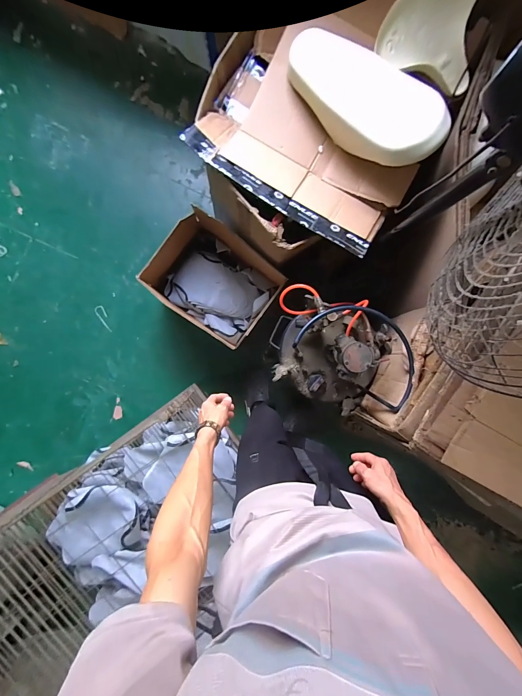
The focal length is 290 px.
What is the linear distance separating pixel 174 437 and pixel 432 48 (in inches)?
51.16

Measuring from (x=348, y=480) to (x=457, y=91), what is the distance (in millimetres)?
1046

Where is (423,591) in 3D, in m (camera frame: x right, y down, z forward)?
(0.176, 0.264, 0.316)

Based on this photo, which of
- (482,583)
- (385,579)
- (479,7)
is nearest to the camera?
(385,579)

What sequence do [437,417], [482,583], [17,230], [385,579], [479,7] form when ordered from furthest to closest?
1. [482,583]
2. [17,230]
3. [479,7]
4. [437,417]
5. [385,579]

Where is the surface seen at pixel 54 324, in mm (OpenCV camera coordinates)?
(-937, -107, 1314)

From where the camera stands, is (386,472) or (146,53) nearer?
(386,472)

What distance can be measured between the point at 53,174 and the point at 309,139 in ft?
3.94

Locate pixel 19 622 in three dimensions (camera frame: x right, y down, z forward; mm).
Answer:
(-723, 821, 867)

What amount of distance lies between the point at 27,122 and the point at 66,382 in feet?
3.92

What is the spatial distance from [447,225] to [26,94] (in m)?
1.86

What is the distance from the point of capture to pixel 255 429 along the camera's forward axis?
773mm

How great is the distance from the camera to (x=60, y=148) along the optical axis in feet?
4.37

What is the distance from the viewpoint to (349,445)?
1338 mm

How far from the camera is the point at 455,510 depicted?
1.48 metres

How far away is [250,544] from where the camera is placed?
1.360 feet

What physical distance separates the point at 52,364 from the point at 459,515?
2109mm

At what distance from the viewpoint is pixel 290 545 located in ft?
1.25

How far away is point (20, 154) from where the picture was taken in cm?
131.4

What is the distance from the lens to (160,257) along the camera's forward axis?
3.422 ft

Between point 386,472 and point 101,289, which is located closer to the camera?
point 386,472

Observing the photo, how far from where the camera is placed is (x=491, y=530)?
1.56 meters

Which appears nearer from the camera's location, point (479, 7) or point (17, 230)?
point (479, 7)
